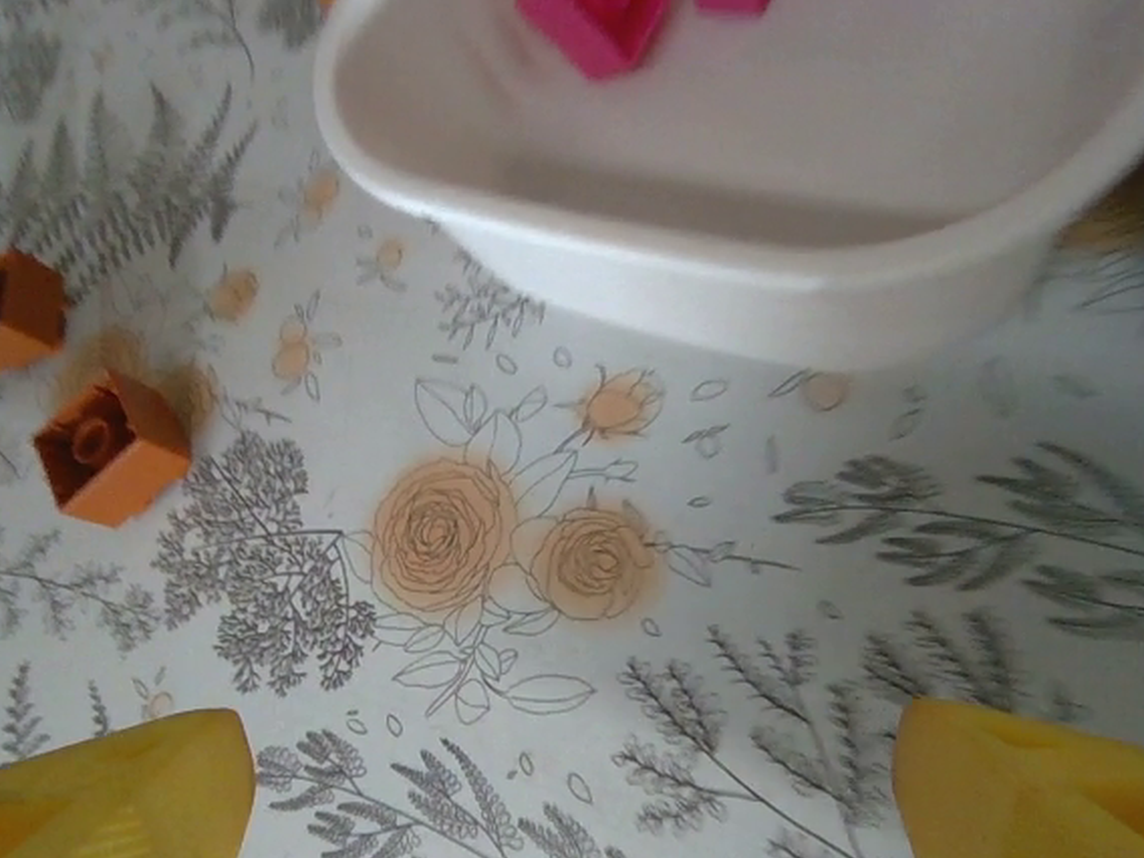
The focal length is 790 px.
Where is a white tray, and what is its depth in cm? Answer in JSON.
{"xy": [760, 266], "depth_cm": 11.9}
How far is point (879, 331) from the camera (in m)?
0.146
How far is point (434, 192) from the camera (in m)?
0.147
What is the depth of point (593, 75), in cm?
22.2
